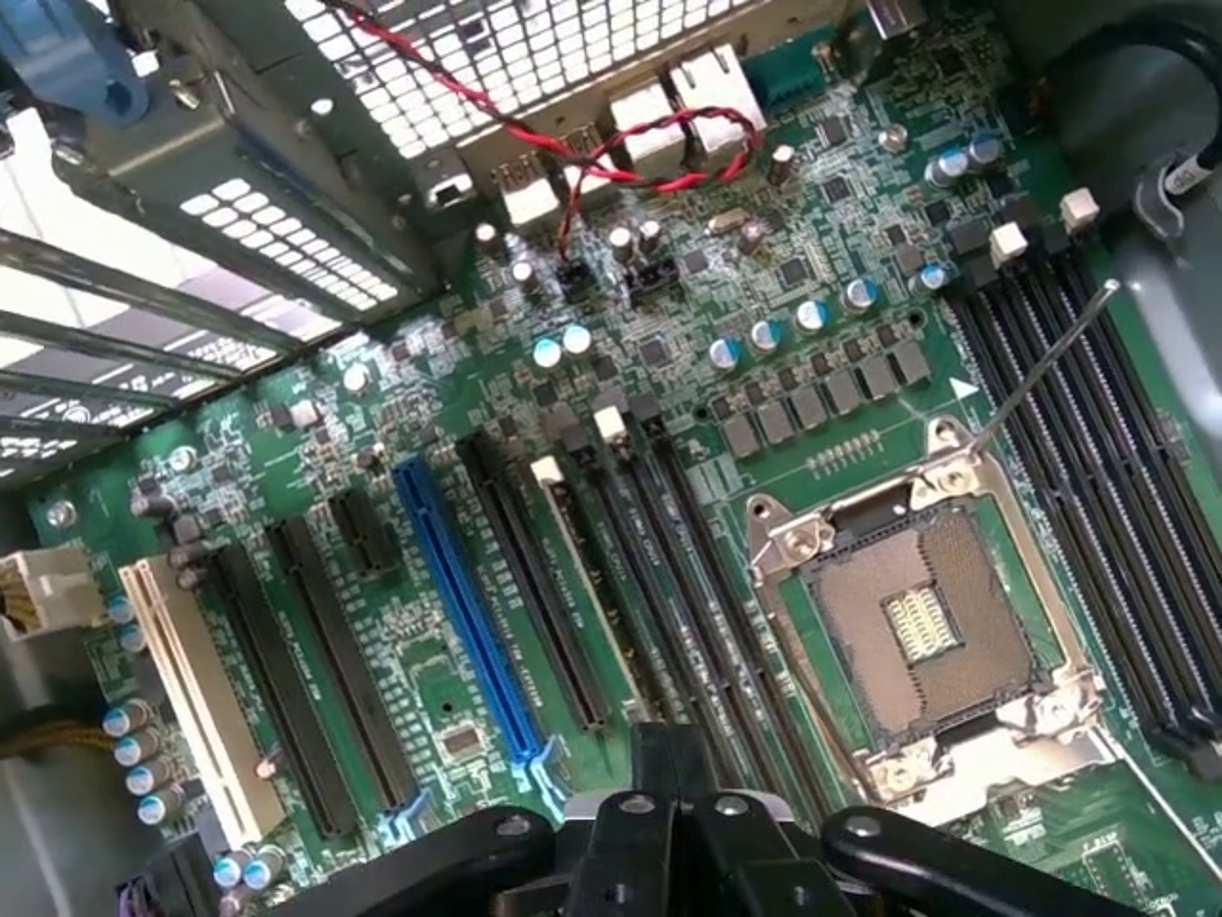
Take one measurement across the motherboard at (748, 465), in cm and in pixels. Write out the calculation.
Real size: about 33.0 cm
Opposite edges: (77, 465), (1205, 465)
Size in the image = 1205 - 77 = 1128 px
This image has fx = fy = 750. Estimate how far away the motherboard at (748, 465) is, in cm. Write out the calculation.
Distance from the camera = focal length * real size / size in the image = 750 * 33.0 / 1128 = 21.9 cm
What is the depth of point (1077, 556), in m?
0.205
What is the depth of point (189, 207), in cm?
13.0
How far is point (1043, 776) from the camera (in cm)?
19.7
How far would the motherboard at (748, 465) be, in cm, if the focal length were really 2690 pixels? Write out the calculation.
Distance from the camera = focal length * real size / size in the image = 2690 * 33.0 / 1128 = 78.7 cm
